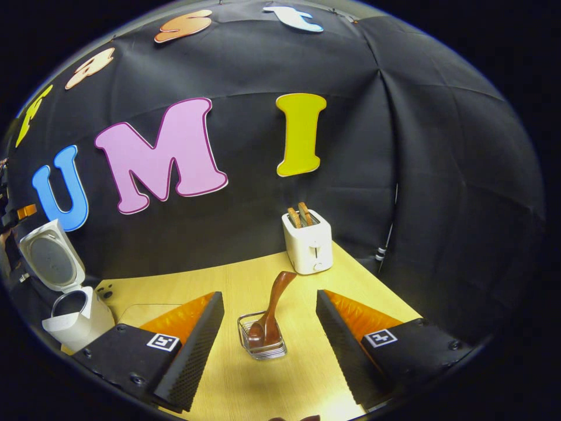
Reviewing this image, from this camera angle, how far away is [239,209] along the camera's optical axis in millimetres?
592

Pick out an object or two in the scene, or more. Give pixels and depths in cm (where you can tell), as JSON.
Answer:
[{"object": "white rice cooker", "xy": [77, 321]}, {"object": "white toaster", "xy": [308, 242], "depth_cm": 51.1}, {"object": "small wire chopstick holder", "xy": [261, 346]}, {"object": "brown wooden spoon", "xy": [274, 304], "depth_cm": 31.6}, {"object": "yellow wooden table", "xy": [249, 386]}]

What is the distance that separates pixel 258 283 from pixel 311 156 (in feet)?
1.63

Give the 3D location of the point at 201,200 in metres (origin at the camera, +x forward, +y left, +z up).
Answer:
(0.528, 0.236, 0.036)

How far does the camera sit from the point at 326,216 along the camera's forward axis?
710 mm

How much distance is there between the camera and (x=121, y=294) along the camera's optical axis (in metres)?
0.49

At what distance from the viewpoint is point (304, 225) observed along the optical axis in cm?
60.6

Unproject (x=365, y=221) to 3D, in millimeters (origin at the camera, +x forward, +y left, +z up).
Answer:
(681, -335, -46)

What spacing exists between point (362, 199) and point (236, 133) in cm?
50.3

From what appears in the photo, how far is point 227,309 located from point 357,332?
0.48m

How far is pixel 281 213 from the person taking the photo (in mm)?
657

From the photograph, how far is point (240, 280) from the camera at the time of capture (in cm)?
57.7

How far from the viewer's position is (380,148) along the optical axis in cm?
56.9

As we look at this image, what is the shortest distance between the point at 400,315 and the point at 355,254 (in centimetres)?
42.3

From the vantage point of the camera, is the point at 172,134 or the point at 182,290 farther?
the point at 182,290

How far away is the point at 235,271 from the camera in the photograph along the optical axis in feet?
2.08

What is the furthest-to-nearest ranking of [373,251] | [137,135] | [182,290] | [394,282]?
[373,251] > [394,282] > [182,290] > [137,135]

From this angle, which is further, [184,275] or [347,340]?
[184,275]
